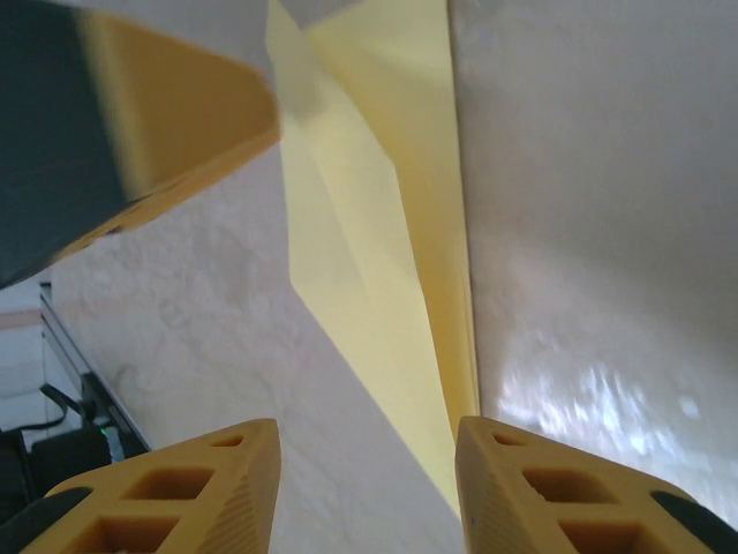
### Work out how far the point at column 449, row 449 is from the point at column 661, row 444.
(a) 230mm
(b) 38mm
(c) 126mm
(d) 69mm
d

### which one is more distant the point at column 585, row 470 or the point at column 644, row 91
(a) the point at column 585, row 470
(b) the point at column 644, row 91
b

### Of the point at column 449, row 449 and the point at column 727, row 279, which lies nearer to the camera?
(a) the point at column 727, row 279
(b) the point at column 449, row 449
a

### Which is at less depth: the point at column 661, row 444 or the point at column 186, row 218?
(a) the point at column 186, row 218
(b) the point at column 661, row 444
b

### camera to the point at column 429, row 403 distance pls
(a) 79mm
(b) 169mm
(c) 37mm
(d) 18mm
b

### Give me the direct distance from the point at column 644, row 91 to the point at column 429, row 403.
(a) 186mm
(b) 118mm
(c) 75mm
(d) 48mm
b

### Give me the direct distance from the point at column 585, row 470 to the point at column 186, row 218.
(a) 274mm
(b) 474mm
a

